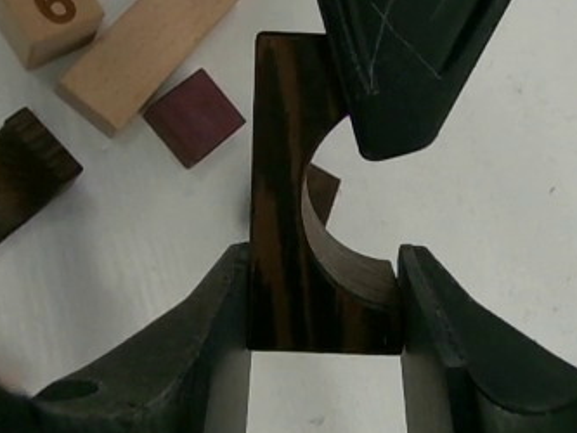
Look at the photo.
<question>To come at the purple-brown square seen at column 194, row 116 from its side facing the gripper, should you approach it from its left or right, in the camera's view?</question>
<answer>right</answer>
<question>After spinning the image a half circle, would the purple-brown square lie right or left of centre?</question>
<answer>right</answer>
